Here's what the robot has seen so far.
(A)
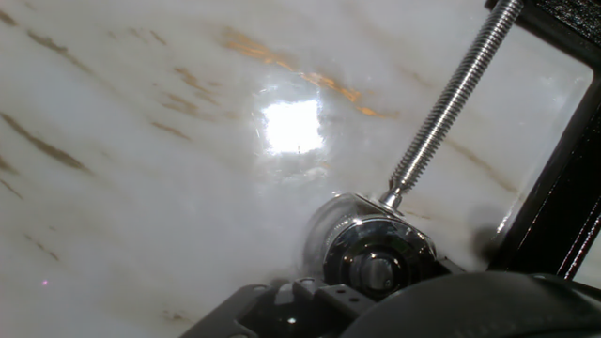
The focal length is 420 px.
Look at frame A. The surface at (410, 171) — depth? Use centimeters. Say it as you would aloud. Twenty-seven centimetres
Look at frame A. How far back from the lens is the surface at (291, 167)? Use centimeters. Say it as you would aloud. Twenty-nine centimetres
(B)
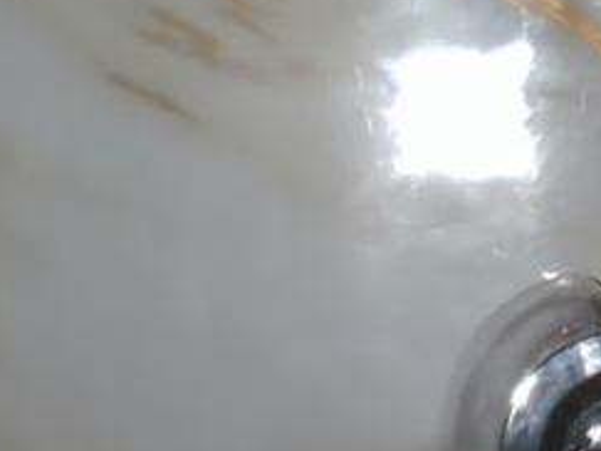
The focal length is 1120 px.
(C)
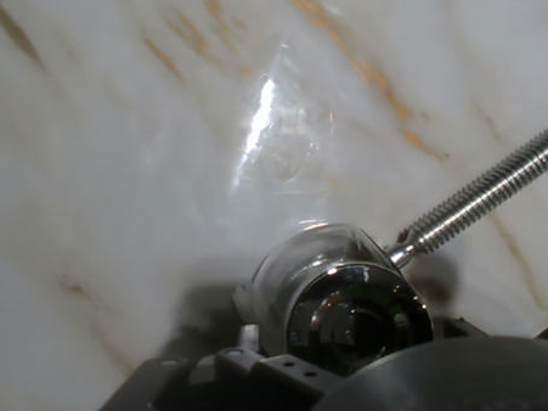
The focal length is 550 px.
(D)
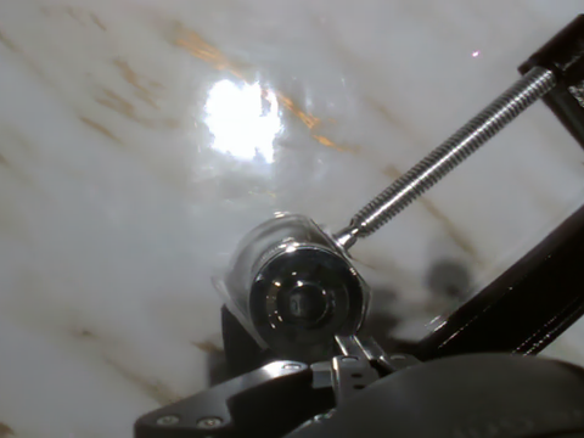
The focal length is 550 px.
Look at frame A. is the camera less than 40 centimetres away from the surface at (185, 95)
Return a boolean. True
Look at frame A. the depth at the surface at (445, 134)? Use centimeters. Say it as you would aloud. Twenty-eight centimetres
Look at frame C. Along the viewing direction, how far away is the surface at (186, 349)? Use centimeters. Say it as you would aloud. Twenty-eight centimetres
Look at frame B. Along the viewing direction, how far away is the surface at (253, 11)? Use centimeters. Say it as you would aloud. Thirty-one centimetres
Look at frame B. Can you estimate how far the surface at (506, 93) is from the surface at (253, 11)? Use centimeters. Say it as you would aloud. Seven centimetres
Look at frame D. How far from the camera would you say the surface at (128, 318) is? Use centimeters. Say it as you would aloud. Thirty-three centimetres
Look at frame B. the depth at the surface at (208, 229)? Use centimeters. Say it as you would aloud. Thirty-one centimetres
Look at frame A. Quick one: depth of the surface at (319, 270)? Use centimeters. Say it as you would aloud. Twenty-eight centimetres
